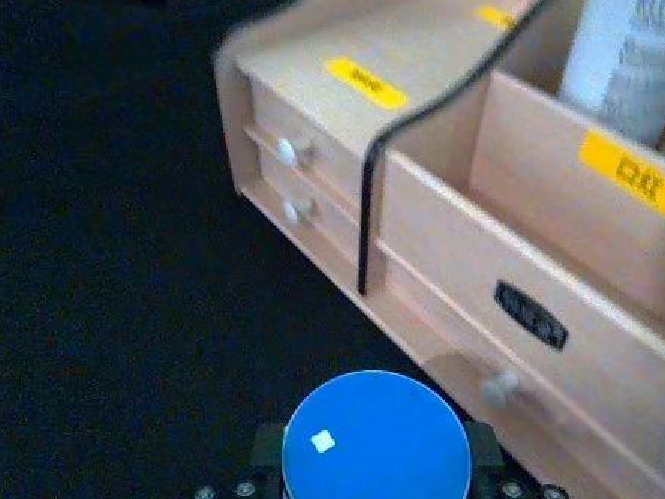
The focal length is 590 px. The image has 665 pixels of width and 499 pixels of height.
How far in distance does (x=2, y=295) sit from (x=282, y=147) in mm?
160

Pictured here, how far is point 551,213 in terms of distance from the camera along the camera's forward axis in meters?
0.247

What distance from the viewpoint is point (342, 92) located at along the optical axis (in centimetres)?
27.1

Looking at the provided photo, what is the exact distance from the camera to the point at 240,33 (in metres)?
0.286

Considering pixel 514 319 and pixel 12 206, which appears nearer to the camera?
pixel 514 319

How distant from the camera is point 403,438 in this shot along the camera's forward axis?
0.149 meters

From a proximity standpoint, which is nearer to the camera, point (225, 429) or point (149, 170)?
point (225, 429)

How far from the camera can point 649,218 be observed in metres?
0.209

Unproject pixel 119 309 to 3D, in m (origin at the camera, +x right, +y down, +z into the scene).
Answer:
(-0.105, 0.030, 0.291)

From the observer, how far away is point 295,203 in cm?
30.4

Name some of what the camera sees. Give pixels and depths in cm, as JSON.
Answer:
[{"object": "jar", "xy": [375, 460], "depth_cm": 14.6}]

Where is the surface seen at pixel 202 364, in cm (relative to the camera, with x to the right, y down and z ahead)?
(-5.9, 5.2, 26.8)

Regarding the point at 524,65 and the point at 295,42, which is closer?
the point at 524,65

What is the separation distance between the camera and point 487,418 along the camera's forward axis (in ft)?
0.782

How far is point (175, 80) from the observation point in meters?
0.440

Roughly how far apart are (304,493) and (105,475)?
0.126 m

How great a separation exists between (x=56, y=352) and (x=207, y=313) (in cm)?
7.0

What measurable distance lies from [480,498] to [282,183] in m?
0.217
